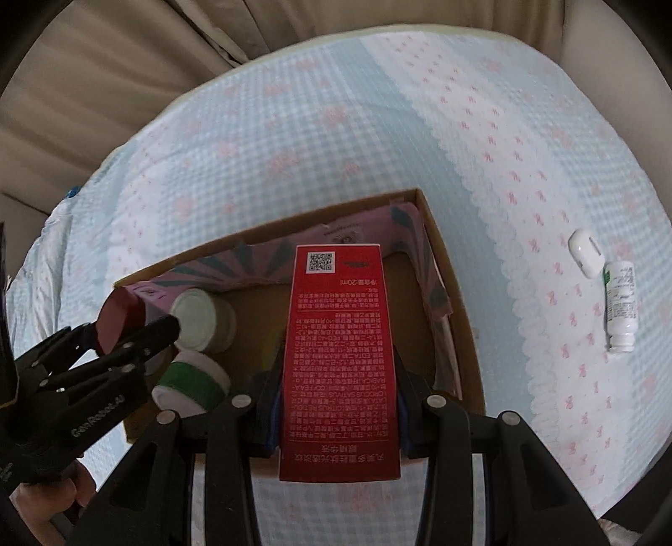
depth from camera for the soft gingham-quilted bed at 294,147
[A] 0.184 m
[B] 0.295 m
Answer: [B] 0.295 m
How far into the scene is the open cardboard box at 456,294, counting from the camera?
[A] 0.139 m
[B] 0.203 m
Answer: [A] 0.139 m
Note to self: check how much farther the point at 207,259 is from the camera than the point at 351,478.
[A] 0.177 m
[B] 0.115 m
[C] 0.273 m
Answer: [B] 0.115 m
